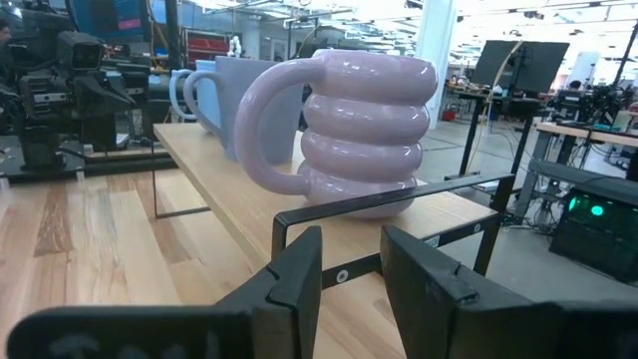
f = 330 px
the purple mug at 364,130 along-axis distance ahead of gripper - 10.0 cm.
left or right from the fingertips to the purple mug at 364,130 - Right.
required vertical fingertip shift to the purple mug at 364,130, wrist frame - 1.5 cm up.
